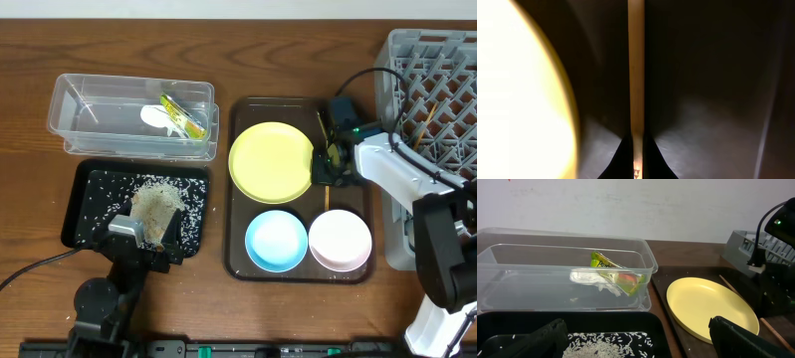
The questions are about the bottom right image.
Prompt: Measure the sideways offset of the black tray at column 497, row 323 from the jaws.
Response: Estimate: 0.20 meters to the left.

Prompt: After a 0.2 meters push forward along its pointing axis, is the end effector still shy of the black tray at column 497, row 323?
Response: no

